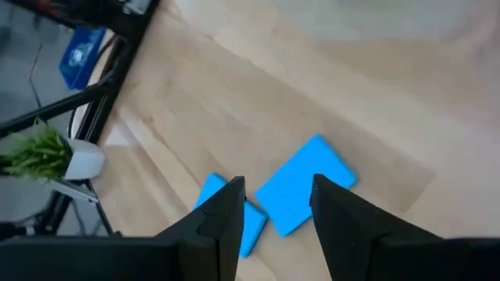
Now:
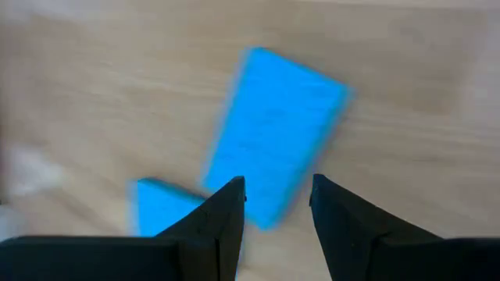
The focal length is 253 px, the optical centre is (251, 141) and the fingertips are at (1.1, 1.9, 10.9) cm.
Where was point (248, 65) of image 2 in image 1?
[309, 142]
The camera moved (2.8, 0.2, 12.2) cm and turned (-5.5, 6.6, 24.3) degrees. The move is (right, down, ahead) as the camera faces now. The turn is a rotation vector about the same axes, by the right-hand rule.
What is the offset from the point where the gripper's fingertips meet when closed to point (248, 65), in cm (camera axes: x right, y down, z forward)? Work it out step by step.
Match in image 1: (309, 142)
Lens distortion: small
Without the rotation = (309, 142) rotated by (5.5, -6.6, -24.3) degrees = (270, 101)
Shift in y = 101 − 65 = 36 px
Pixels from centre = 101 − 141 = -40 px
Depth = (focal length × move down − pixels from centre × move ahead) / shift = (253 × 0.2 − (-40) × 12.2) / 36 = (50.6 − (-488)) / 36 = 538.6 / 36 = 15.0 cm
Right of the camera = (x − centre x) × depth / focal length = (248 − 251) × 15.0 / 253 = -0.2 cm
Down from the camera = (y − centre y) × depth / focal length = (65 − 141) × 15.0 / 253 = -4.5 cm
Offset = (right, down, depth) − fingertips = (-0.2, -4.5, 15.0) − (1.1, 1.9, 10.9) = (-1.3, -6.4, 4.1) cm
Between the fingers? no
